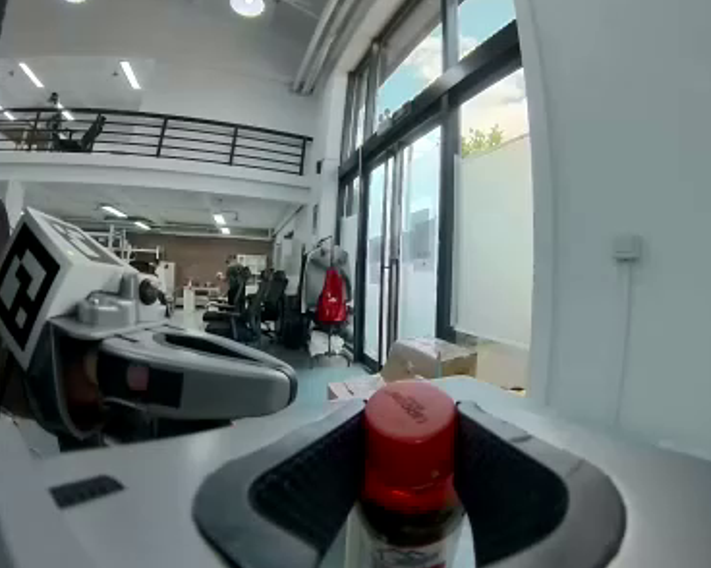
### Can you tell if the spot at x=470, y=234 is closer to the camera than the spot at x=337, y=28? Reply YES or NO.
YES

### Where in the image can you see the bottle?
x=408, y=485

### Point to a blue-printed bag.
blue-printed bag not found

